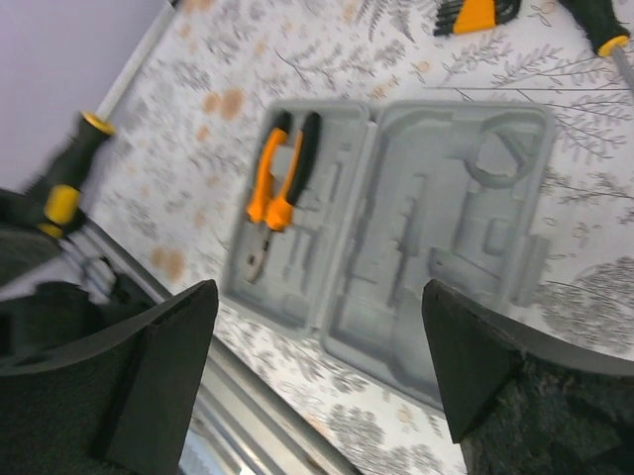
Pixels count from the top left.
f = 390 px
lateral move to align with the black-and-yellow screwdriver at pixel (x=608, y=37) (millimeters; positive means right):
168
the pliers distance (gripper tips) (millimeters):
205
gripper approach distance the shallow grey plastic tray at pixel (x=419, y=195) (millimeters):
126
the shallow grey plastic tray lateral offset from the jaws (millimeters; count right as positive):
72
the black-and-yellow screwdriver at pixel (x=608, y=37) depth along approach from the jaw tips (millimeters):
154
